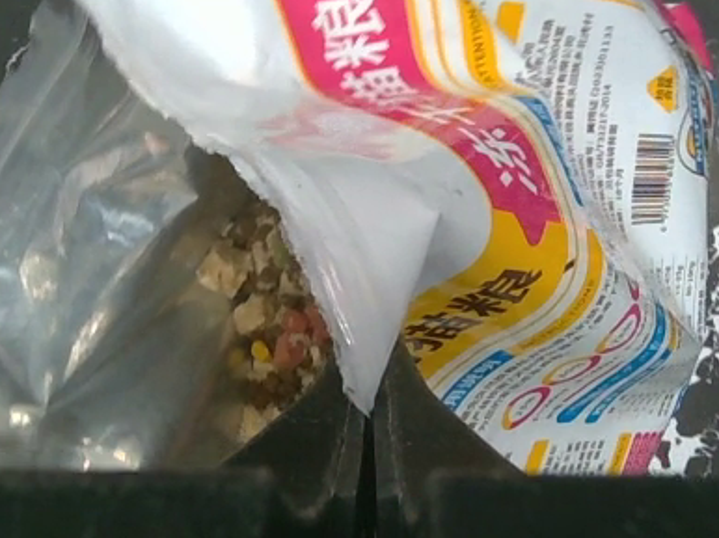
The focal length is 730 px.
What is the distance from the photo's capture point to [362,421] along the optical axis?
9.9 centimetres

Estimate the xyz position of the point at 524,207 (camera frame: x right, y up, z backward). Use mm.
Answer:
(34, 13, -148)

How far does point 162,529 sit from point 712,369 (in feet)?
1.387

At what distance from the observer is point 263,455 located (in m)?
0.085

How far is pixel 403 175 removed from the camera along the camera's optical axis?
134mm

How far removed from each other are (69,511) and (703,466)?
439 millimetres

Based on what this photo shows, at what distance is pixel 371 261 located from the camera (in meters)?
0.122

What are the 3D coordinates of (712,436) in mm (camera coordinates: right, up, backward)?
(198, -94, -405)

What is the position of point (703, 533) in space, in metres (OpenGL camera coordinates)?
(0.015, -0.012, -0.032)

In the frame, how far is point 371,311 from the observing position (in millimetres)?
118

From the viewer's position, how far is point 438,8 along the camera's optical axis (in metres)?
0.156

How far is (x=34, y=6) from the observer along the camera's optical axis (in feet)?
1.385

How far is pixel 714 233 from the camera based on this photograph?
0.391 m

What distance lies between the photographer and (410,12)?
0.155 meters
